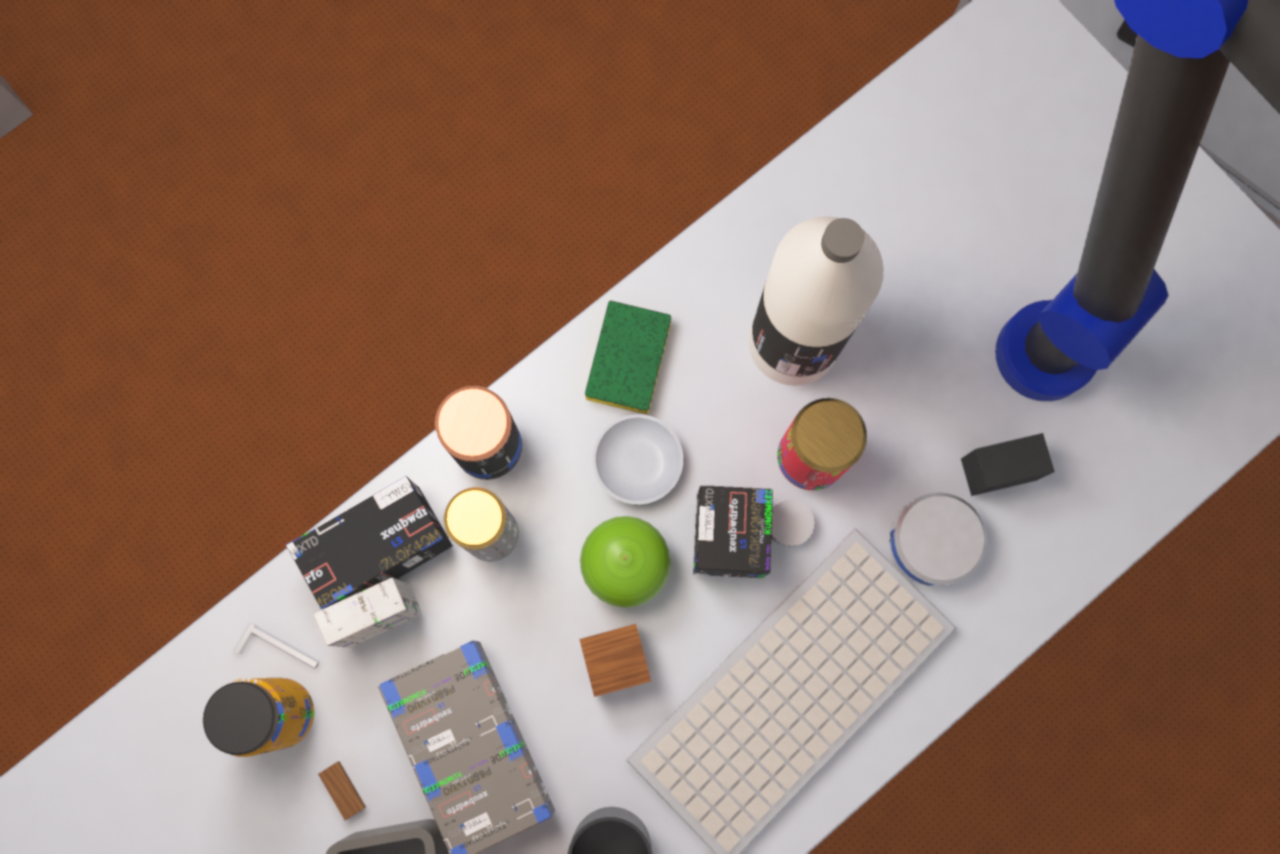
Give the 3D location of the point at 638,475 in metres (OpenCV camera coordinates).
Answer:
(-0.001, 0.046, 1.248)

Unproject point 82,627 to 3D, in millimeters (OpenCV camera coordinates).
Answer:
(-893, 321, 2110)

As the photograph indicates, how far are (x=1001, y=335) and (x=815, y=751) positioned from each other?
1.408 ft

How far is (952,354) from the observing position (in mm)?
1275

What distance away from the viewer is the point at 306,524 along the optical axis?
7.029 feet

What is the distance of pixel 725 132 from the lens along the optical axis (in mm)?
2270

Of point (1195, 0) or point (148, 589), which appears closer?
point (1195, 0)

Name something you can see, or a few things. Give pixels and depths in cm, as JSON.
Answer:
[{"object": "bottle", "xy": [814, 299], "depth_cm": 102.3}, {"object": "can", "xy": [938, 539], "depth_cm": 120.7}]

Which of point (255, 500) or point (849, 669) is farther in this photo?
point (255, 500)

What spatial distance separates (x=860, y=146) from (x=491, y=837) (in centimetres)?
74.4

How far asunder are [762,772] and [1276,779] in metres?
1.284

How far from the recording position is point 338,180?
7.384ft

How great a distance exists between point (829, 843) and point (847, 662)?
3.153ft

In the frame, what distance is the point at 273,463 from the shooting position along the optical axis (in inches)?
85.06

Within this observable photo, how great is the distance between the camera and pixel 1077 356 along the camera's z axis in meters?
1.124

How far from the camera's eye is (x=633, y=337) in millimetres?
1252

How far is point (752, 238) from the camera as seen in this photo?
1295 mm

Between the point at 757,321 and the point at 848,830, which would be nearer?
the point at 757,321
